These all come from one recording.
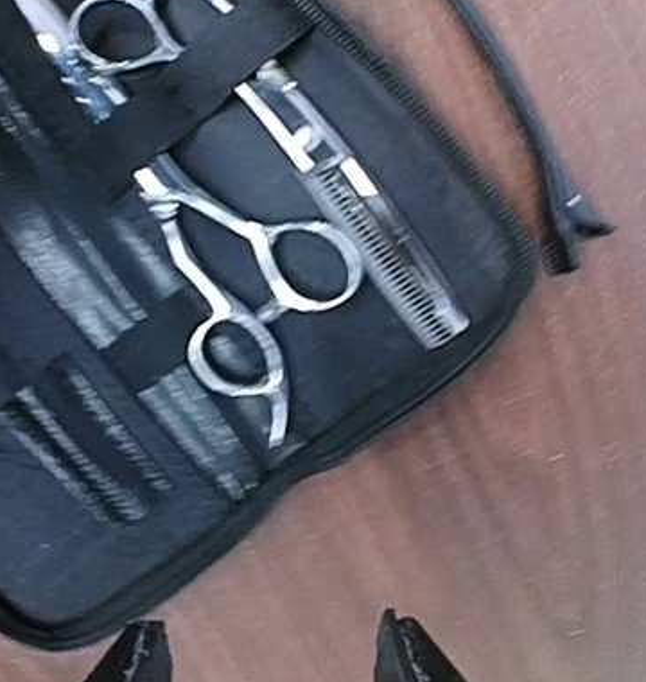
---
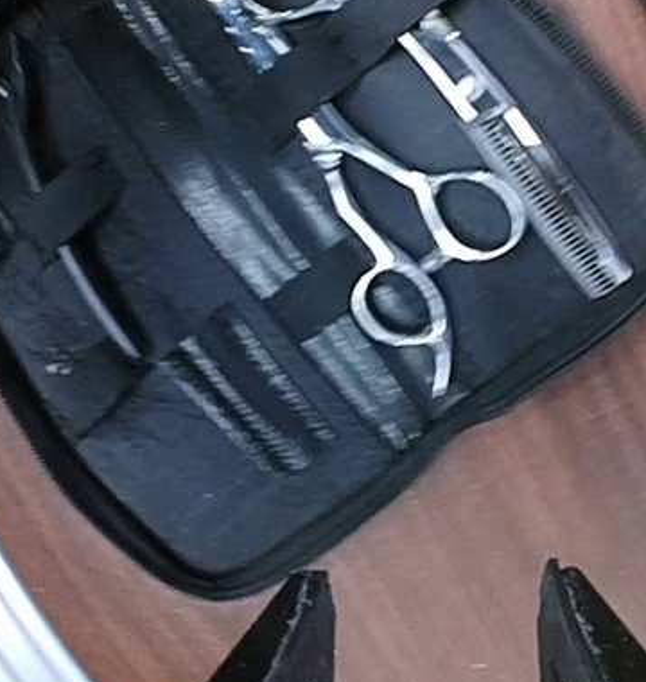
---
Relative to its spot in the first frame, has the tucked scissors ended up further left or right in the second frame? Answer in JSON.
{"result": "right"}
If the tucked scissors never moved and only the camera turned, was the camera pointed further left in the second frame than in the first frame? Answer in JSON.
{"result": "yes"}
